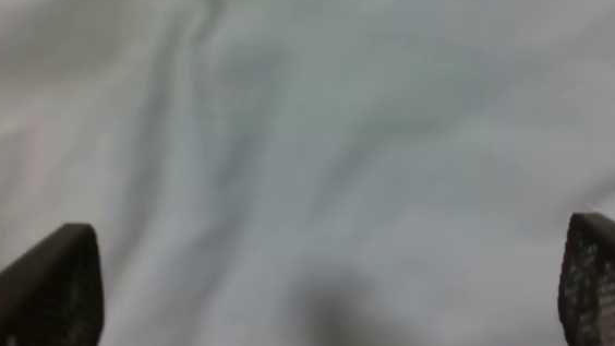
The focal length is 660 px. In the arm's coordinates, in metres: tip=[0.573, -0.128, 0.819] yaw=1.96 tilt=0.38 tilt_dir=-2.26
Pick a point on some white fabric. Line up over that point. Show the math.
White fabric: at (418, 84)
Spot straight below the gripper: (368, 183)
Error right in the picture: about 0.016 m
Error up in the picture: about 0.030 m
Picture right, in the arm's axes = (cos(yaw), sin(yaw)) = (cos(1.96), sin(1.96)) = (-0.379, 0.925)
Picture up, in the arm's axes = (-sin(yaw), cos(yaw)) = (-0.925, -0.379)
Move = error right * picture right + error up * picture up = 0.016 * (-0.379, 0.925) + 0.030 * (-0.925, -0.379) = (-0.034, 0.003) m
New position = tip + move = (0.573, -0.128) + (-0.034, 0.003) = (0.539, -0.125) m
Distance to move = sqrt((-0.034)^2 + 0.003^2) = 0.034 m
Already lined up (within 0.02 m)? 0.034 >= 0.02, so no
